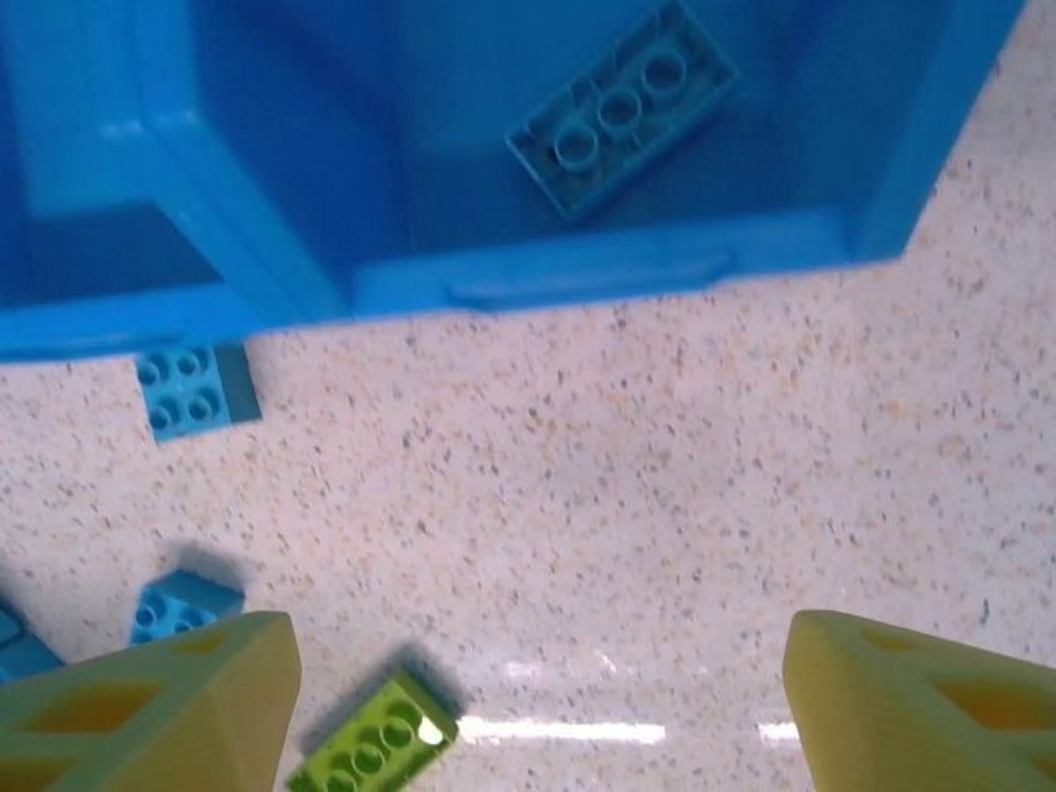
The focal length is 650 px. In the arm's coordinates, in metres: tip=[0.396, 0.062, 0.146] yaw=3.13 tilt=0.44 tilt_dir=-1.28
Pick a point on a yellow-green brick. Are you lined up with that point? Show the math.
Yellow-green brick: pixel (377, 748)
Spot straight below the gripper: (592, 485)
Offset right in the picture: about -0.079 m
Offset up in the picture: about -0.097 m
Picture right, in the arm's axes = (cos(yaw), sin(yaw)) = (cos(3.13), sin(3.13)) = (-1.000, 0.012)
Picture up, in the arm's axes = (-sin(yaw), cos(yaw)) = (-0.012, -1.000)
Move = offset right * picture right + offset up * picture up = -0.079 * (-1.000, 0.012) + (-0.097) * (-0.012, -1.000) = (0.080, 0.096) m
Target = tip + move = (0.396, 0.062) + (0.080, 0.096) = (0.476, 0.158) m
Distance to move = sqrt(0.080^2 + 0.096^2) = 0.125 m
Lined up (within 0.02 m)? 0.125 >= 0.02, so no
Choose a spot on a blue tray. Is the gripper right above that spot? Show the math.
Blue tray: pixel (594, 273)
Spot straight below the gripper: (592, 485)
Offset right in the picture: about 0.004 m
Offset up in the picture: about 0.064 m
Picture right, in the arm's axes = (cos(yaw), sin(yaw)) = (cos(3.13), sin(3.13)) = (-1.000, 0.012)
Picture up, in the arm's axes = (-sin(yaw), cos(yaw)) = (-0.012, -1.000)
Move = offset right * picture right + offset up * picture up = 0.004 * (-1.000, 0.012) + 0.064 * (-0.012, -1.000) = (-0.005, -0.064) m
Target = tip + move = (0.396, 0.062) + (-0.005, -0.064) = (0.391, -0.002) m
Distance to move = sqrt((-0.005)^2 + (-0.064)^2) = 0.064 m
Lined up (within 0.02 m)? 0.064 >= 0.02, so no
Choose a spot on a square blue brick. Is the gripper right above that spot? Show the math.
Square blue brick: pixel (195, 391)
Spot straight below the gripper: (592, 485)
Offset right in the picture: about -0.138 m
Offset up in the picture: about 0.034 m
Picture right, in the arm's axes = (cos(yaw), sin(yaw)) = (cos(3.13), sin(3.13)) = (-1.000, 0.012)
Picture up, in the arm's axes = (-sin(yaw), cos(yaw)) = (-0.012, -1.000)
Move = offset right * picture right + offset up * picture up = -0.138 * (-1.000, 0.012) + 0.034 * (-0.012, -1.000) = (0.138, -0.036) m
Target = tip + move = (0.396, 0.062) + (0.138, -0.036) = (0.534, 0.026) m
Distance to move = sqrt(0.138^2 + (-0.036)^2) = 0.143 m
Lined up (within 0.02 m)? 0.143 >= 0.02, so no
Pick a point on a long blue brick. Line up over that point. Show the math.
Long blue brick: pixel (626, 108)
Spot straight below the gripper: (592, 485)
Offset right in the picture: about 0.013 m
Offset up in the picture: about 0.119 m
Picture right, in the arm's axes = (cos(yaw), sin(yaw)) = (cos(3.13), sin(3.13)) = (-1.000, 0.012)
Picture up, in the arm's axes = (-sin(yaw), cos(yaw)) = (-0.012, -1.000)
Move = offset right * picture right + offset up * picture up = 0.013 * (-1.000, 0.012) + 0.119 * (-0.012, -1.000) = (-0.014, -0.119) m
Target = tip + move = (0.396, 0.062) + (-0.014, -0.119) = (0.382, -0.057) m
Distance to move = sqrt((-0.014)^2 + (-0.119)^2) = 0.120 m
Already lined up (within 0.02 m)? 0.120 >= 0.02, so no
